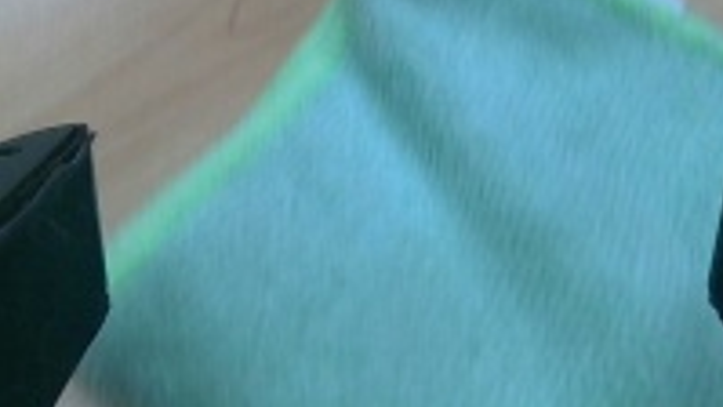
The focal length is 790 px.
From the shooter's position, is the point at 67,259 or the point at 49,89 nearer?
the point at 67,259

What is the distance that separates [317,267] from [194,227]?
0.077 ft

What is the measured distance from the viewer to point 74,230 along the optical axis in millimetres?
93

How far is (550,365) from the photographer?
5.26 inches

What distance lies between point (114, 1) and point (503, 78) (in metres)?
0.083

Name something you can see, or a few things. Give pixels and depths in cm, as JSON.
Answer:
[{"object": "cloth", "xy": [535, 325], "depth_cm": 13.7}]

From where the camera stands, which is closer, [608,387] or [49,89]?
[608,387]

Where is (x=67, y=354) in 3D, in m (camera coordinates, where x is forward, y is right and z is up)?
(0.091, -0.034, -0.017)

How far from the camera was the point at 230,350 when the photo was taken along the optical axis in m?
0.132

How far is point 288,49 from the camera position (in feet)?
0.528

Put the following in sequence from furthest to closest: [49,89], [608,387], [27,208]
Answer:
[49,89], [608,387], [27,208]

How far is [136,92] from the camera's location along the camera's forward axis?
15.4 centimetres

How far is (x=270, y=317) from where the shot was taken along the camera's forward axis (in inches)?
5.32

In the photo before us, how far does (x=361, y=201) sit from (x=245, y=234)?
22 mm

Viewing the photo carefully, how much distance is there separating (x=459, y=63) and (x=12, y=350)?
0.354ft

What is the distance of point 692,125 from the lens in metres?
0.157

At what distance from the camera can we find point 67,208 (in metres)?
0.091

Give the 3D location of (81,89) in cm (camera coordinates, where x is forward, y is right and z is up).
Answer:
(15.4, -5.5, 2.3)
